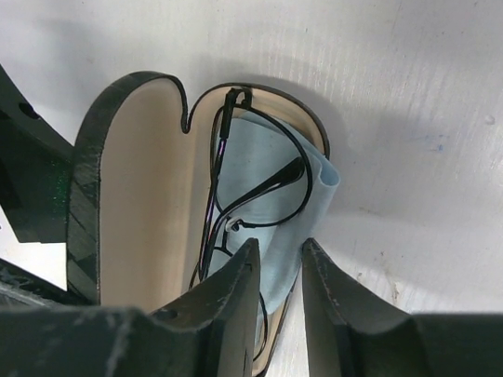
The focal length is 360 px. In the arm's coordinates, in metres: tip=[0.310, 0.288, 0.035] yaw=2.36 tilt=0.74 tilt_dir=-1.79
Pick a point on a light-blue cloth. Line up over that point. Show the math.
Light-blue cloth: at (258, 149)
Where the gripper would land: (286, 241)
Offset right in the image ≈ -0.010 m
Offset up in the image ≈ 0.039 m
Image right, in the arm's axes = (cos(yaw), sin(yaw)) = (cos(2.36), sin(2.36)) = (-0.710, 0.704)
Image up, in the arm's axes = (-sin(yaw), cos(yaw)) = (-0.704, -0.710)
Move = offset right * image right + offset up * image up = -0.010 * (-0.710, 0.704) + 0.039 * (-0.704, -0.710) = (-0.020, -0.035) m
New position = tip + move = (0.310, 0.288) + (-0.020, -0.035) = (0.290, 0.253) m
Length of the move = sqrt((-0.020)^2 + (-0.035)^2) = 0.040 m
Lined up to begin with (within 0.02 m)? 0.040 >= 0.02, so no
